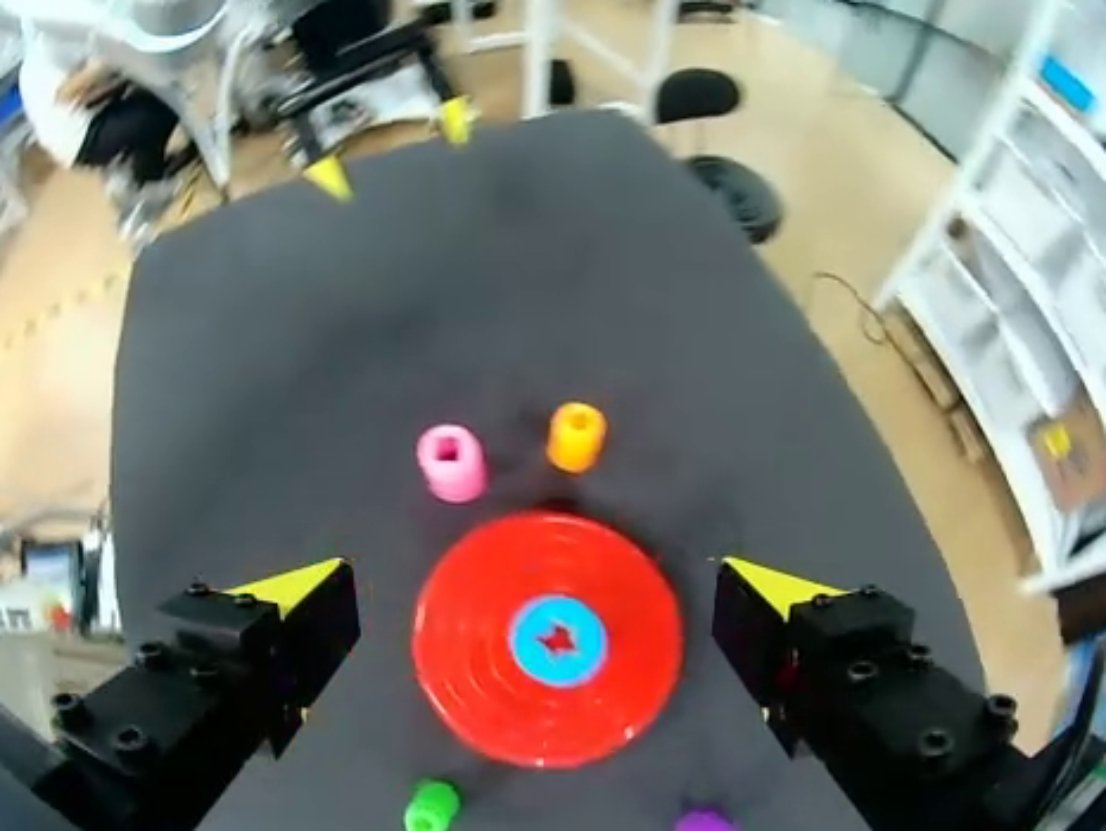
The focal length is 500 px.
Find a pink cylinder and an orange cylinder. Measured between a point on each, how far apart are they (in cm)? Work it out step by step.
Pink cylinder: at (452, 461), depth ≈ 32.3 cm
Orange cylinder: at (577, 430), depth ≈ 33.3 cm
Gap in the image plane ≈ 8.5 cm
Depth gap = 33.3 − 32.3 = 1.0 cm
Distance = √(gap in the image plane² + depth gap²) = √(8.5² + 1.0²) = 8.6 cm
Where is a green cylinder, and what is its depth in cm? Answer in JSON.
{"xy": [430, 813], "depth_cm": 20.5}
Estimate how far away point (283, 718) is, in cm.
6.9
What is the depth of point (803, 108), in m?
2.053
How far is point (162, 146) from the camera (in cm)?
138.3
